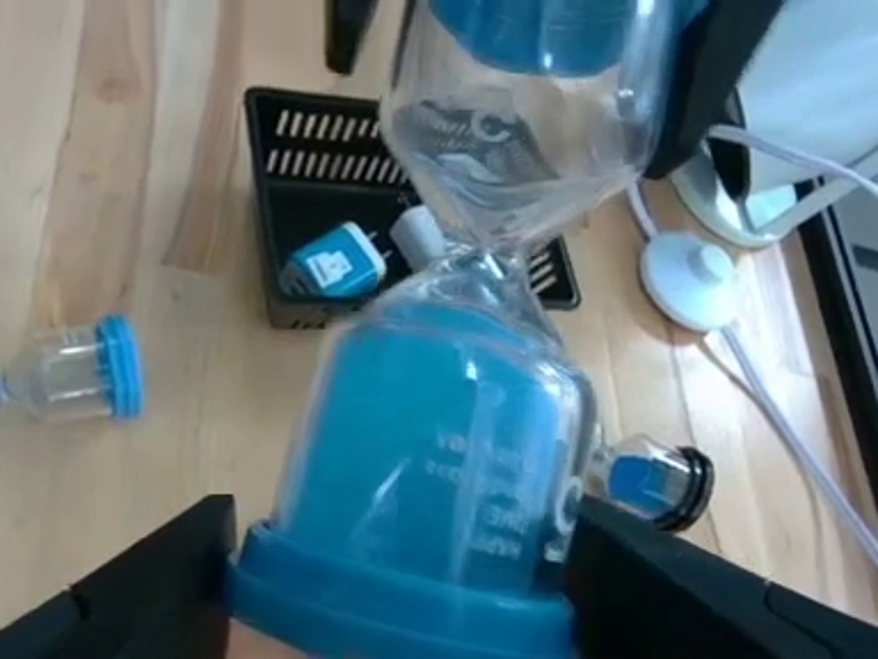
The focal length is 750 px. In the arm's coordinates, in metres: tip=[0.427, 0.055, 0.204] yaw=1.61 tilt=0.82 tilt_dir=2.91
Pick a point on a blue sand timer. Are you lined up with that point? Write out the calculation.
Blue sand timer: at (447, 495)
Spot straight below the gripper: (411, 532)
Offset right in the image ~ -0.008 m (measured parallel to the ground, though from here the point appears right of the landing spot)
Offset up in the image ~ -0.005 m (measured parallel to the ground, though from here the point appears above the landing spot)
Image right, in the arm's axes = (cos(yaw), sin(yaw)) = (cos(1.61), sin(1.61)) = (-0.039, 0.999)
Image up, in the arm's axes = (-sin(yaw), cos(yaw)) = (-0.999, -0.039)
Move = offset right * image right + offset up * image up = -0.008 * (-0.039, 0.999) + (-0.005) * (-0.999, -0.039) = (0.005, -0.008) m
New position = tip + move = (0.427, 0.055) + (0.005, -0.008) = (0.432, 0.047) m
Length of the move = sqrt(0.005**2 + (-0.008)**2) = 0.009 m
Lined up (within 0.02 m)? 0.009 < 0.02, so yes
